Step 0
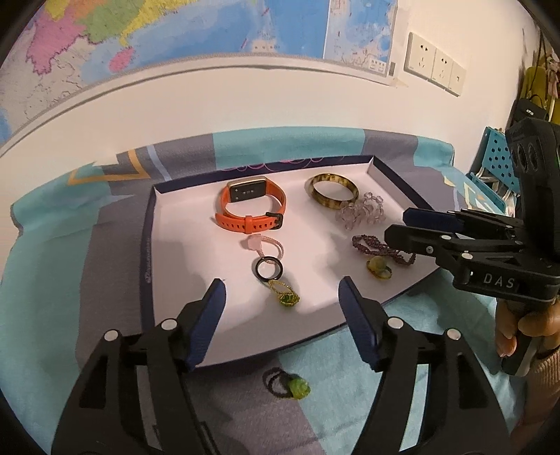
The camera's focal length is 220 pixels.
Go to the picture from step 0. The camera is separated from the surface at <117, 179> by 237 mm.
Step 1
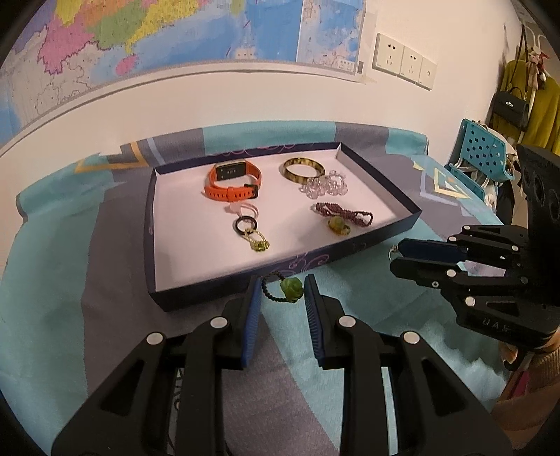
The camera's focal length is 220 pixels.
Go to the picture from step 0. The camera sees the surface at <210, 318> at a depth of 90 mm.
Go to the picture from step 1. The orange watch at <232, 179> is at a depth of 279 mm.
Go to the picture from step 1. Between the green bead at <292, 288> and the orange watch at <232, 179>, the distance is 199 mm.
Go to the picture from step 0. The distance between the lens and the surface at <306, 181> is 265 mm.
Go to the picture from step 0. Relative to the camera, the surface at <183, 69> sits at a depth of 195 mm.
